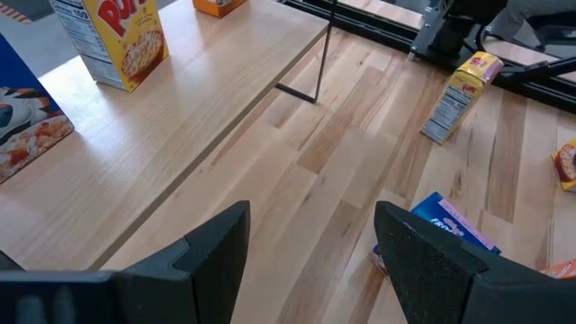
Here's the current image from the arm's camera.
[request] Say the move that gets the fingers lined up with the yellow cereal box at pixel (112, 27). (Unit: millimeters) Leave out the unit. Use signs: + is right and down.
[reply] -159, -81
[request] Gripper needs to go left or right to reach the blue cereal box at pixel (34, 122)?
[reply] left
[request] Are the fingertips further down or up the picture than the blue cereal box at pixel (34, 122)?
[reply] down
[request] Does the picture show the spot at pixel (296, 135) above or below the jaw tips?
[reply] above
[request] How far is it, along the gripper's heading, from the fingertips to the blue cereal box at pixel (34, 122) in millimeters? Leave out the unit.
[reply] 123
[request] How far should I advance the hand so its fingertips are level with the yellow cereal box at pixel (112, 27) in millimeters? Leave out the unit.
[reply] 170
